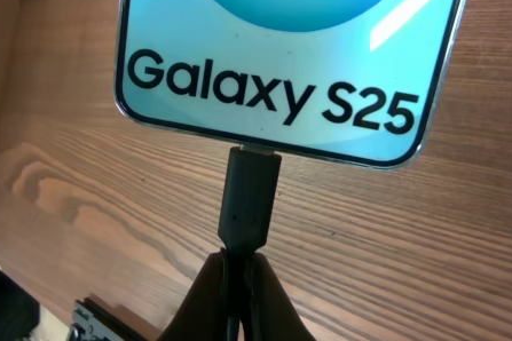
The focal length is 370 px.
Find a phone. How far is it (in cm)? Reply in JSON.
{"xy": [289, 24], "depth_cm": 7.1}
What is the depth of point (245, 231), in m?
0.087
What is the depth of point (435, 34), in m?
0.068
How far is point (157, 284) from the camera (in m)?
0.445
